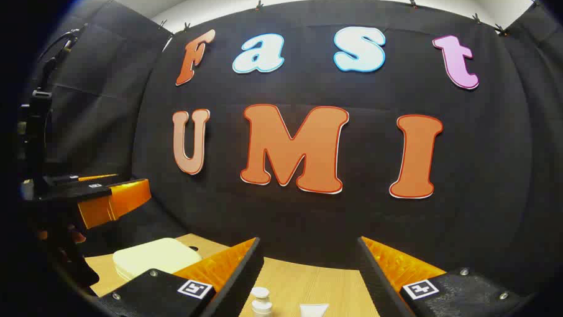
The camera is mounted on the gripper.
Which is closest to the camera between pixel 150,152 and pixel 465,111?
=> Pixel 465,111
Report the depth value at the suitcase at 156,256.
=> 411 mm
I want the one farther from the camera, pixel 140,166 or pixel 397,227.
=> Pixel 140,166
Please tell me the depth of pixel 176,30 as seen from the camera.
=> 981 mm
